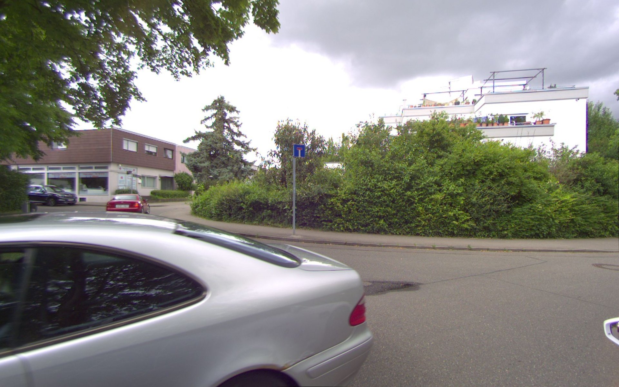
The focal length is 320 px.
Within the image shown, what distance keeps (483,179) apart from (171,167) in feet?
121

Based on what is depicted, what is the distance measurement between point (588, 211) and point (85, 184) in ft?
128

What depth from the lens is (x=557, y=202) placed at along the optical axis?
11.8 metres

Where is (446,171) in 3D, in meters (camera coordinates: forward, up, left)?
(11.46, 0.85, -4.86)

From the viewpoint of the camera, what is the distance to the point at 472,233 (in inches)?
442

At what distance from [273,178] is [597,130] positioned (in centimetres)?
3205

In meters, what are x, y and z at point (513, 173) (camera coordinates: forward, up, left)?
(11.73, 0.81, -7.46)

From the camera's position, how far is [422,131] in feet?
42.4

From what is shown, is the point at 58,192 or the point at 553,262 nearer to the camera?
the point at 553,262

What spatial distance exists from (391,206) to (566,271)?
5502 millimetres

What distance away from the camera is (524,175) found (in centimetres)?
1270

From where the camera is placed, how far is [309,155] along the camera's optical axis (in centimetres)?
1459

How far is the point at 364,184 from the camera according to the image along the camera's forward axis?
1147cm

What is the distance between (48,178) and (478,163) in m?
39.5

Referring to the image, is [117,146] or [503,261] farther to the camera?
[117,146]

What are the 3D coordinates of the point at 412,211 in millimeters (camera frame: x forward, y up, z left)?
(11268, -532, -3571)

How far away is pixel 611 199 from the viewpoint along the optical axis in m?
12.6

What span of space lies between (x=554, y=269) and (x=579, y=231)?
7.81 meters

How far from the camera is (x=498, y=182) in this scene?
11.2 metres

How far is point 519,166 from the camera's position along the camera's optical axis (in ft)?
40.8

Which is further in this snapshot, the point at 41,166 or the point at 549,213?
the point at 41,166

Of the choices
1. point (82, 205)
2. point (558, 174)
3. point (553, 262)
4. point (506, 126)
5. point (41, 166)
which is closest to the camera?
point (553, 262)

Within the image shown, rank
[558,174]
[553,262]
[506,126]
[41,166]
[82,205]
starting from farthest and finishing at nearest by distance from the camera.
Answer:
1. [41,166]
2. [82,205]
3. [506,126]
4. [558,174]
5. [553,262]
